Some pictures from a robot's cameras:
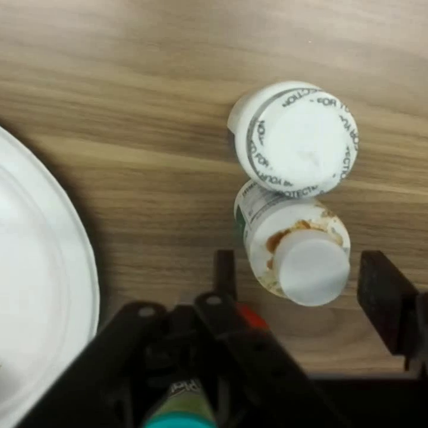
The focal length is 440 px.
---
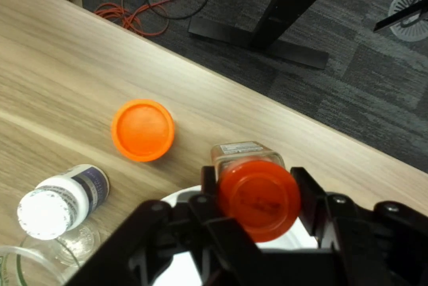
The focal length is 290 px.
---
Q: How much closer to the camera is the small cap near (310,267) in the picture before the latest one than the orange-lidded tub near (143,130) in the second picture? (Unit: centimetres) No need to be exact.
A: 8 centimetres
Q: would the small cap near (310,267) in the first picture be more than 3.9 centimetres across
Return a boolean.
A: false
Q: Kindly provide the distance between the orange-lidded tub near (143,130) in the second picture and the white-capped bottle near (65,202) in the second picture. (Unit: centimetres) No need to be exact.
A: 8 centimetres
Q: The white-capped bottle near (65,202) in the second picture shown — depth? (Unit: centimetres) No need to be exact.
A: 22 centimetres
